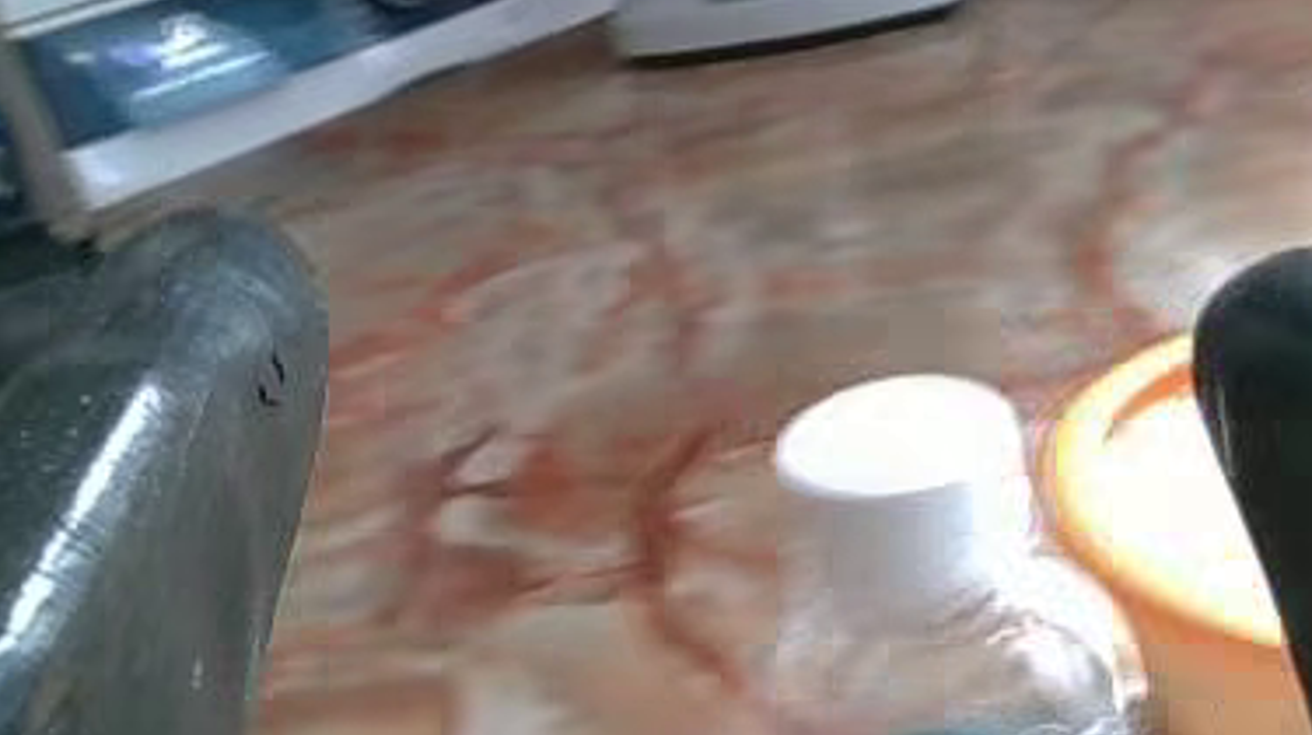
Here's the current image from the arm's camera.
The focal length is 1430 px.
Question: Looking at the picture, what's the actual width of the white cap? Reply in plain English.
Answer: About 1.1 inches.

